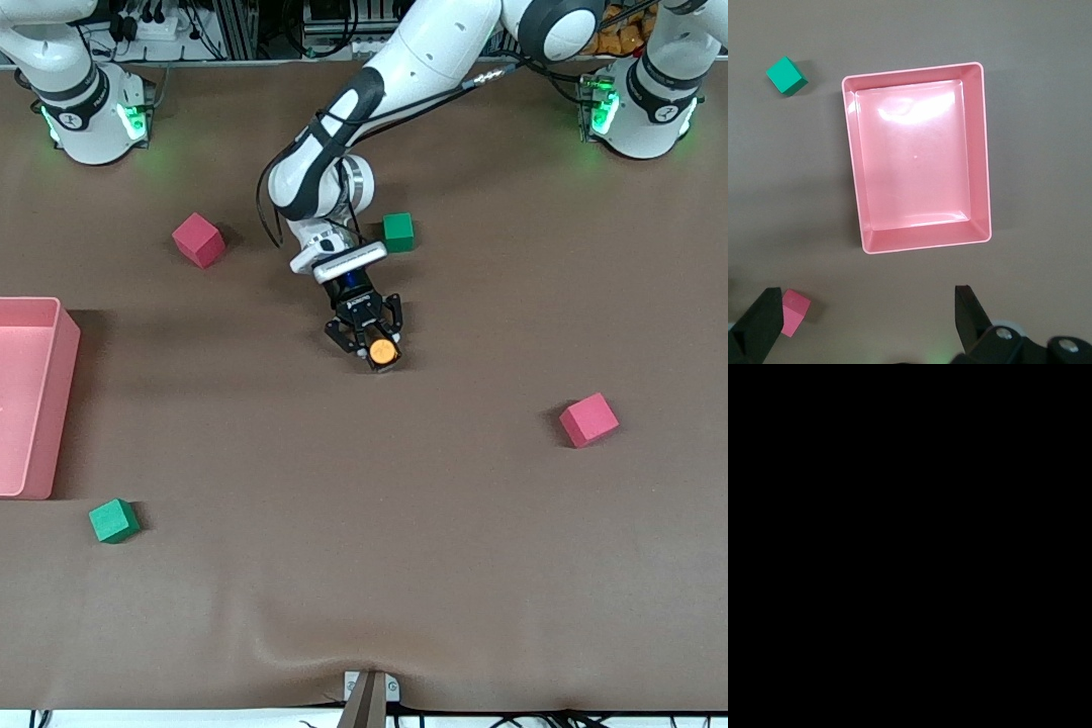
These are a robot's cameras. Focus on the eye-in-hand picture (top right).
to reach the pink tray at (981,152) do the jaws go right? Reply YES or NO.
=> YES
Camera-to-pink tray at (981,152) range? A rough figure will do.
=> I'd estimate 53 centimetres.
